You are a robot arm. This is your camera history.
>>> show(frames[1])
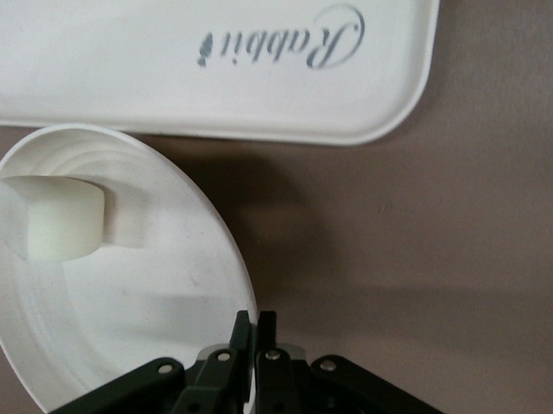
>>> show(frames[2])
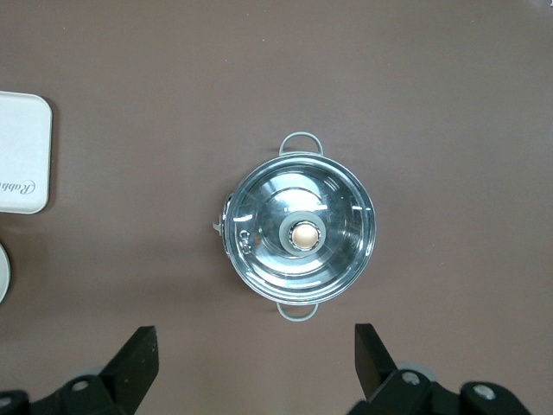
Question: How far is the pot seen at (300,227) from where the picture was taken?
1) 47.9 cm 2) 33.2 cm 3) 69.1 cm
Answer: 1

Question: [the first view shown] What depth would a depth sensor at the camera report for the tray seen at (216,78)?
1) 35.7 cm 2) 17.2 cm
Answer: 2

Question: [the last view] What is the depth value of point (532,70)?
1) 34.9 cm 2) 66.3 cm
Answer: 2

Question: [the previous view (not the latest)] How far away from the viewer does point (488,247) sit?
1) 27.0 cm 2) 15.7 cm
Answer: 2

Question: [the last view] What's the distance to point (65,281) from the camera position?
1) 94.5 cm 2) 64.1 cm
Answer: 2

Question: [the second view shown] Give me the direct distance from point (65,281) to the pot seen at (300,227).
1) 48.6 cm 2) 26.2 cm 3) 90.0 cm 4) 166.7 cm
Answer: 1

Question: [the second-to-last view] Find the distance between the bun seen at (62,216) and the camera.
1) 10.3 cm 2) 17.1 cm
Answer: 2

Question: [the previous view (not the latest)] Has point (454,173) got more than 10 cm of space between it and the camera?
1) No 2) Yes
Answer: 2

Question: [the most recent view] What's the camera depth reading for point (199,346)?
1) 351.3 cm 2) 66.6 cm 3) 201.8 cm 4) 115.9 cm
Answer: 2

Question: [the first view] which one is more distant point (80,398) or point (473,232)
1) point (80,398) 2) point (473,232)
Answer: 2

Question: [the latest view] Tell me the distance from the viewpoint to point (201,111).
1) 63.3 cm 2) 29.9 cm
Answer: 1

